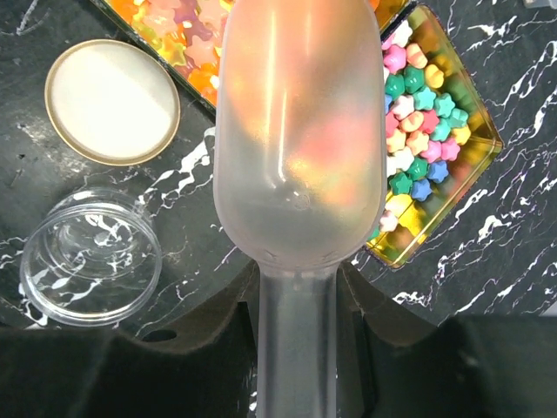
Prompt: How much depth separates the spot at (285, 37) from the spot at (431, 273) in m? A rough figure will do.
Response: 0.34 meters more distance.

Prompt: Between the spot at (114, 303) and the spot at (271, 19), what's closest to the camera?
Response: The spot at (271, 19) is closer.

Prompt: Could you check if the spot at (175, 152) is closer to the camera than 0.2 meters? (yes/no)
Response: no

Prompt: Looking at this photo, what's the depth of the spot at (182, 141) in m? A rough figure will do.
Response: The camera is 0.31 meters from the spot at (182, 141).

